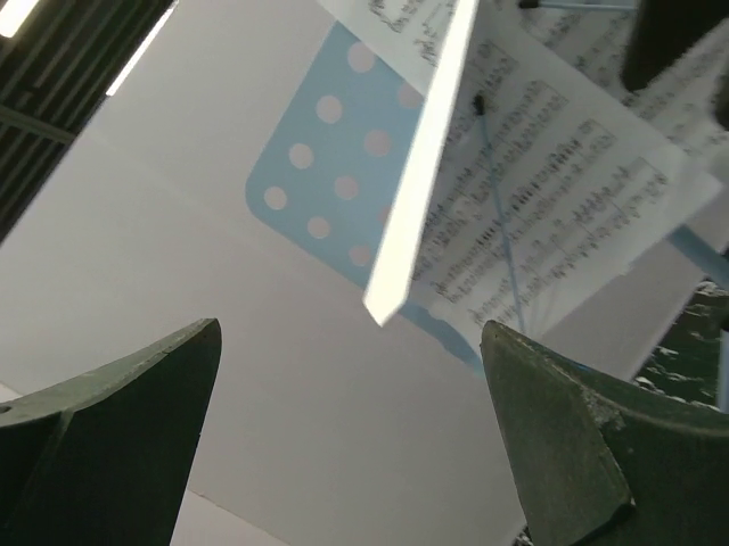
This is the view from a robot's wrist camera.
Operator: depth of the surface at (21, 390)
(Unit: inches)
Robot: Around 26.7 inches.
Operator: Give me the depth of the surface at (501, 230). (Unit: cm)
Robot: 34.4 centimetres from the camera.
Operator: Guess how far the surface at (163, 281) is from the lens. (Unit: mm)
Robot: Estimated at 692 millimetres.
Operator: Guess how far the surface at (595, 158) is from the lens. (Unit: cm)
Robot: I'd say 30.3 centimetres.
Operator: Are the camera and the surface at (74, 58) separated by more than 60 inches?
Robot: Yes
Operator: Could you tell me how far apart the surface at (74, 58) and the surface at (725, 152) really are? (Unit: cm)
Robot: I get 279.4 centimetres.
